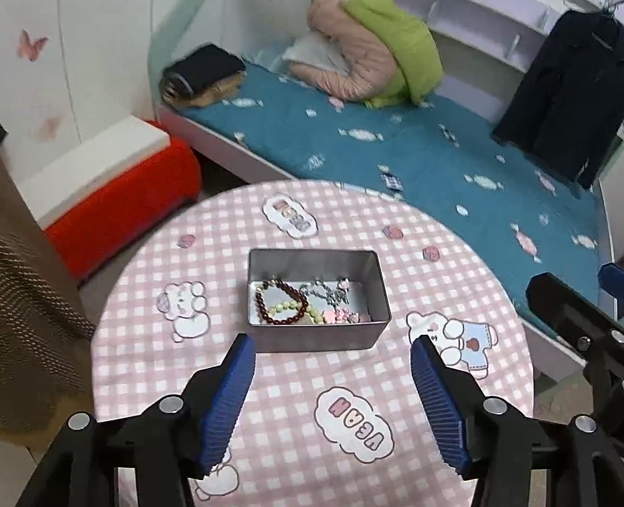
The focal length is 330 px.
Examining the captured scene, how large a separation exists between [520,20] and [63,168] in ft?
6.797

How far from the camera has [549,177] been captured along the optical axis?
4.097 ft

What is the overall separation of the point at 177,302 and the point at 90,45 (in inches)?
45.82

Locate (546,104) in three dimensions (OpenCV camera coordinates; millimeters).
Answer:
(1041, -683, 1099)

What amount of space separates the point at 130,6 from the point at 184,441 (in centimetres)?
144.0

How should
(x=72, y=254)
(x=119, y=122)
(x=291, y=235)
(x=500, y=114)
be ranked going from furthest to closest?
(x=500, y=114) > (x=119, y=122) > (x=72, y=254) > (x=291, y=235)

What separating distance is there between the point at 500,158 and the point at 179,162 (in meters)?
1.365

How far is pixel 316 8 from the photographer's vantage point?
121.4 centimetres

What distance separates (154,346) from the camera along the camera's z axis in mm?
334

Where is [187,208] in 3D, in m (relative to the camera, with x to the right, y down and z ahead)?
(-0.549, -0.197, 1.377)

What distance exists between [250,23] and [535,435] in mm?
1858

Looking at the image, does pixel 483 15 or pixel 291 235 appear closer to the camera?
pixel 291 235

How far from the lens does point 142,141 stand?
42.22 inches

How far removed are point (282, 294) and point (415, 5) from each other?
1.780m

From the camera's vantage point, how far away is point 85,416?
0.212 feet

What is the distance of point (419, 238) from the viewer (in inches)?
19.17

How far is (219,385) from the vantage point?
0.087m

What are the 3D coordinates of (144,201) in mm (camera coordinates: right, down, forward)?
(-637, -199, 1131)

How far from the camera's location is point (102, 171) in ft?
3.137

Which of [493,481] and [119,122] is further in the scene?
[119,122]

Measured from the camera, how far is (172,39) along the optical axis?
110.3cm

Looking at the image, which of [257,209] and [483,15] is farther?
[483,15]

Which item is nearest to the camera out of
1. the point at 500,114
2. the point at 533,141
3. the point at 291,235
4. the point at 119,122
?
the point at 291,235
